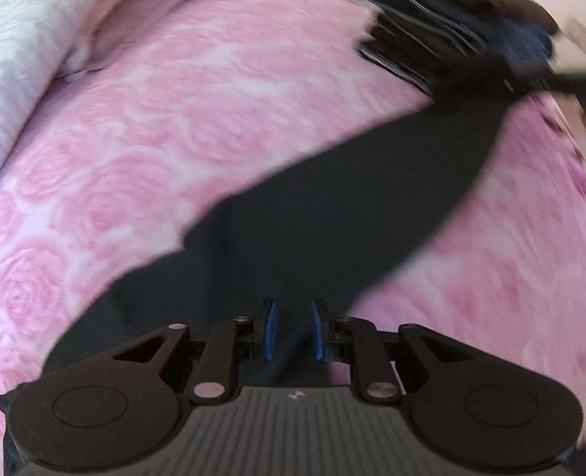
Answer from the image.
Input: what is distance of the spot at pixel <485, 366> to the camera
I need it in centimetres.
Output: 6.2 cm
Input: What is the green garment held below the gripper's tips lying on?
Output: The garment there is not green but dark, nearly black, and it lies on the bed cover.
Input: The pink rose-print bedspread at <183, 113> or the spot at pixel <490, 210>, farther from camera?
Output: The pink rose-print bedspread at <183, 113>
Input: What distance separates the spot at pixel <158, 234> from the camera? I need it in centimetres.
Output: 23.7 cm
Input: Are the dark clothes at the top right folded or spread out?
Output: They are folded and stacked in a pile.
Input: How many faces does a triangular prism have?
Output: Five faces.
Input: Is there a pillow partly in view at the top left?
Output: Yes, partly in view.
